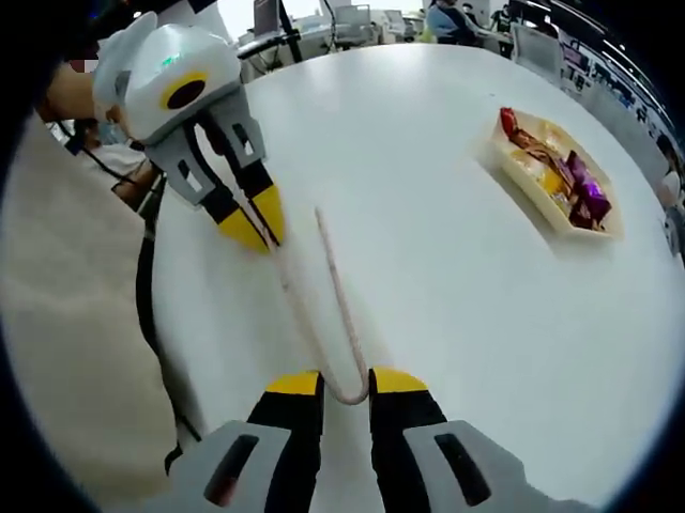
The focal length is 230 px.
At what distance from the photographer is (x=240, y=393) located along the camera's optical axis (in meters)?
0.137

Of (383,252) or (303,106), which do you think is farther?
(303,106)

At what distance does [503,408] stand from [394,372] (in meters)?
0.098

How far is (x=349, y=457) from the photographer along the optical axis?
109 millimetres

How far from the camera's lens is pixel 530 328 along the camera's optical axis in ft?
0.401

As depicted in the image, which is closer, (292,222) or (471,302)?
(471,302)

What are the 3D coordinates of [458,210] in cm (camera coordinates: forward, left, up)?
(17.2, -9.5, 4.6)

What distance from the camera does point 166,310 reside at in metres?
0.178

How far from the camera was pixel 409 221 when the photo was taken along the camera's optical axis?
0.174 metres

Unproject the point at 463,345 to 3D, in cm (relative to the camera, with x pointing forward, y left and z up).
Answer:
(13.0, -7.8, -5.4)

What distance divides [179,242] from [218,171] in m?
0.110

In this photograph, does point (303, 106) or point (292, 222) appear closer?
point (292, 222)

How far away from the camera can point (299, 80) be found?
1.199 feet

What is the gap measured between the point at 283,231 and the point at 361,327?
0.105 metres

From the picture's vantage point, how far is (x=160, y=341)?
165 millimetres

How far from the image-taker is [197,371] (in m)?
0.148

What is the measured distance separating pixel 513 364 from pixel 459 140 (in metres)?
0.234
